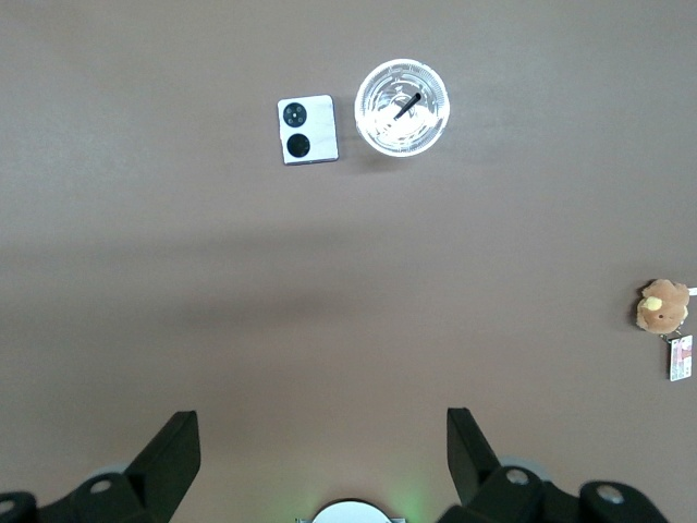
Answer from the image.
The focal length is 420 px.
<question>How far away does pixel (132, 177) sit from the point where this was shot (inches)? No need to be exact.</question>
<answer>24 in</answer>
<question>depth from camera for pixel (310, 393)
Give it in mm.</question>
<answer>661 mm</answer>
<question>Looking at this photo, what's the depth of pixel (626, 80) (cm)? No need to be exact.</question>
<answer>55 cm</answer>
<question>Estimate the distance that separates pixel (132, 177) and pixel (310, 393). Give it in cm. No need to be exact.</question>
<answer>42 cm</answer>
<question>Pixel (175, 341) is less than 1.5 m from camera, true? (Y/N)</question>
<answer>Y</answer>
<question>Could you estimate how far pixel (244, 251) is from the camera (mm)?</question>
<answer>615 mm</answer>
